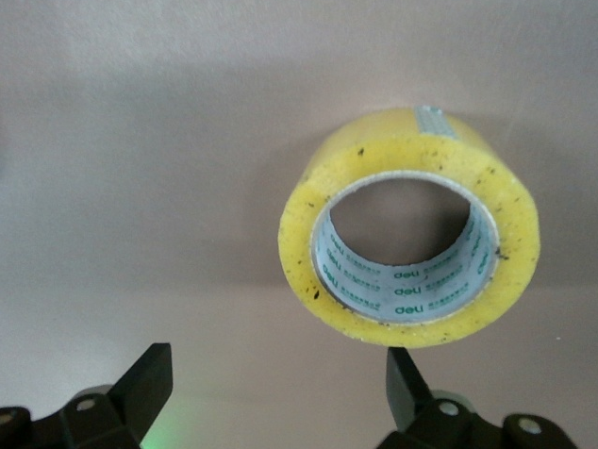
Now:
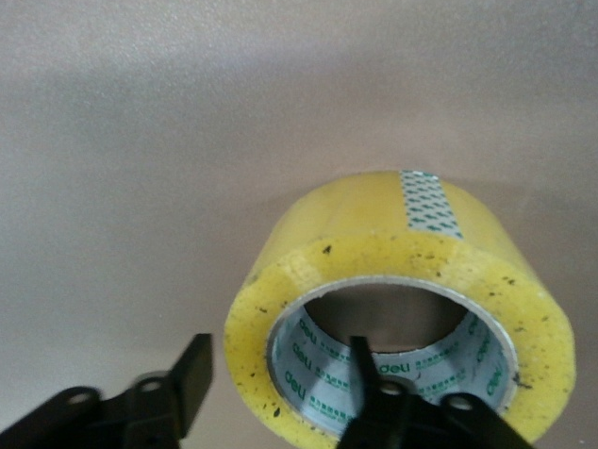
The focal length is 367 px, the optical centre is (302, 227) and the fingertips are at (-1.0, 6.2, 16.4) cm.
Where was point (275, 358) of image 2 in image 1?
[316, 249]
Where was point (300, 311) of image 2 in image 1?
[331, 226]
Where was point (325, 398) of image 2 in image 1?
[352, 290]
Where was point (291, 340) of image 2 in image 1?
[326, 244]
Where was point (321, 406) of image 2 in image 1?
[349, 294]
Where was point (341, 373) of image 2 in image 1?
[364, 276]
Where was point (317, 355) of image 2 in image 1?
[344, 262]
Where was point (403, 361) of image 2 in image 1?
[413, 269]
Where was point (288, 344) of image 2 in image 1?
[323, 246]
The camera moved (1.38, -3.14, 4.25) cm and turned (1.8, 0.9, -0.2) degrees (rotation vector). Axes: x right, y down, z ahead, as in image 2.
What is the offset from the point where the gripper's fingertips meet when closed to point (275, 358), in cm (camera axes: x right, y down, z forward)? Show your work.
Match in image 1: (316, 249)
Lens distortion: small
Without the rotation = (316, 249) rotated by (-1.8, -0.9, 0.2) degrees = (310, 261)
Shift in y = 261 - 358 = -97 px
Pixels from centre = 261 - 227 = 34 px
Depth = (focal length · move down - pixels from centre · move ahead) / shift = (367 · (-3.14) - 34 · 4.25) / (-97) = (-1152.38 - 144.5) / (-97) = -1296.88 / (-97) = 13.4 cm
Right of the camera = (x - centre x) · depth / focal length = (275 - 302) · 13.4 / 367 = -1.0 cm
Down from the camera = (y - centre y) · depth / focal length = (358 - 227) · 13.4 / 367 = 4.8 cm
From the fingertips = (right, down, depth) - fingertips = (-1.0, 4.8, 13.4) - (-1.0, 6.2, 16.4) = (0.0, -1.4, -3.0) cm
Would the fingertips close on that exact spot? maybe
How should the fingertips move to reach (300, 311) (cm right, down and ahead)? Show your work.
Match in image 1: (331, 226)
Lens distortion: small
Without the rotation = (331, 226) rotated by (-1.8, -0.9, 0.2) degrees = (325, 238)
Shift in y = 238 - 311 = -73 px
Pixels from centre = 238 - 227 = 11 px
Depth = (focal length · move down - pixels from centre · move ahead) / shift = (367 · (-3.14) - 11 · 4.25) / (-73) = (-1152.38 - 46.75) / (-73) = -1199.13 / (-73) = 16.4 cm
Right of the camera = (x - centre x) · depth / focal length = (300 - 302) · 16.4 / 367 = -0.1 cm
Down from the camera = (y - centre y) · depth / focal length = (311 - 227) · 16.4 / 367 = 3.8 cm
From the fingertips = (right, down, depth) - fingertips = (-0.1, 3.8, 16.4) - (-1.0, 6.2, 16.4) = (0.9, -2.4, 0.0) cm
Would the fingertips close on that exact spot? no
